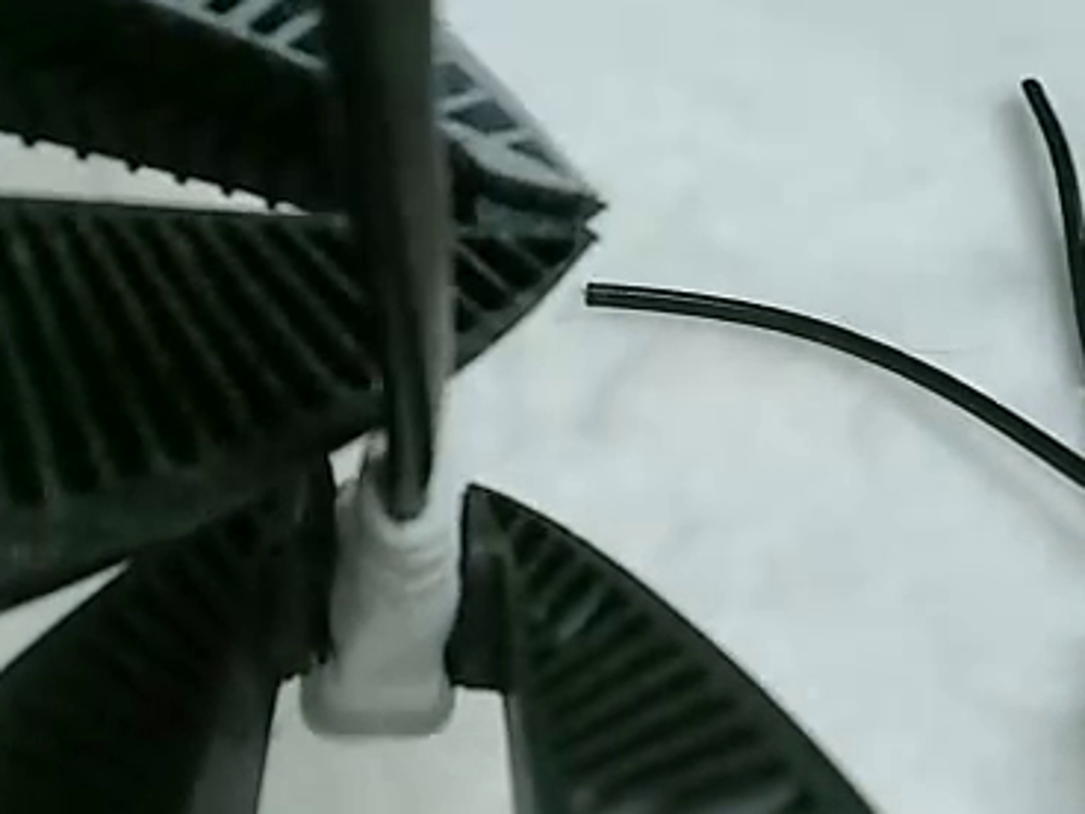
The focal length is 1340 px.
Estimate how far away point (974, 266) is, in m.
0.267
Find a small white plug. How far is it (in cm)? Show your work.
Position in the image: (372, 641)
Edges: (330, 595), (457, 603)
Apparent size = sqrt((457 - 330)^2 + (603 - 595)^2) = 127 px
True size: about 1.2 cm
Depth = focal length * true size / apparent size = 1340 * 1.2 / 127 = 12.7 cm
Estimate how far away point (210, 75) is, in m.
0.098
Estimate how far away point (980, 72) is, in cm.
30.5
